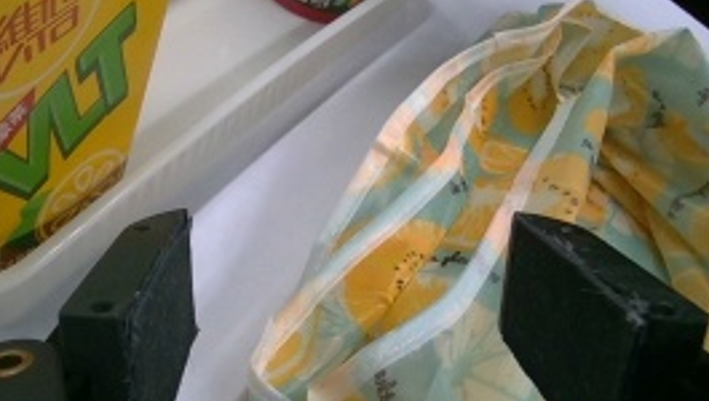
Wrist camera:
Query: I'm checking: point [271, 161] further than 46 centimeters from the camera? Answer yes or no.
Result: no
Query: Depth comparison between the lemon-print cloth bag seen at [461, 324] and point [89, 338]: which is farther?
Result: the lemon-print cloth bag seen at [461, 324]
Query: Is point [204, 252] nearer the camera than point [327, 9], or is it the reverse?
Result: point [204, 252]
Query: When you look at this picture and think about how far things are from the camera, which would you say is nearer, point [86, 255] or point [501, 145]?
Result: point [86, 255]
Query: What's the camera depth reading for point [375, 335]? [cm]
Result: 16.1 centimeters
